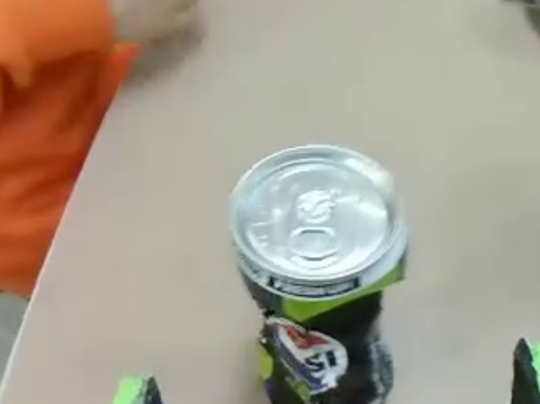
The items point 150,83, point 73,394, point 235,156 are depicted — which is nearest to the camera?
point 73,394

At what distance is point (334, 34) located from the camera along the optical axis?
0.458m

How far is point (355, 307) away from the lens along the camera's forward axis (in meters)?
0.201

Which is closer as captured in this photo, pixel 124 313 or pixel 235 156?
pixel 124 313

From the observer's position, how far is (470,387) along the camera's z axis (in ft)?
0.924

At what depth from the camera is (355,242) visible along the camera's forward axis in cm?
18.9

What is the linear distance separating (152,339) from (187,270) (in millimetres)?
44

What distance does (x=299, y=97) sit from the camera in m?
0.417

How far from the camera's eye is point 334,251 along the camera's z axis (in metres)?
0.187

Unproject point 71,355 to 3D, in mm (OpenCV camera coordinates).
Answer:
(-102, 77, 310)

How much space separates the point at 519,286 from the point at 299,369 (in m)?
0.142

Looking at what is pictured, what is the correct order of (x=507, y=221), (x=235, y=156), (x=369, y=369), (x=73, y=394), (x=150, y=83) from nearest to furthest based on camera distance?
(x=369, y=369) → (x=73, y=394) → (x=507, y=221) → (x=235, y=156) → (x=150, y=83)

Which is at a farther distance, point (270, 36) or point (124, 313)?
point (270, 36)

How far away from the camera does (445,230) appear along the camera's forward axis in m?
0.341

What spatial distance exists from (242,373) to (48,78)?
10.22 inches

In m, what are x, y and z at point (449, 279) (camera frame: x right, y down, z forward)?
(0.092, 0.040, 0.321)

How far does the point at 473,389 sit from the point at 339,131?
7.10 inches

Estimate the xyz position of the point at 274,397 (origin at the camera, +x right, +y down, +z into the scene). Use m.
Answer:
(0.001, 0.086, 0.272)

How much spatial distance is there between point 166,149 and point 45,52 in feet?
0.317

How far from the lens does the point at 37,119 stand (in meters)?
0.441

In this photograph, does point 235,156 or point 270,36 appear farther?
point 270,36

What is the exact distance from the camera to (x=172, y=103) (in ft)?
1.391

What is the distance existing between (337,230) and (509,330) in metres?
0.156
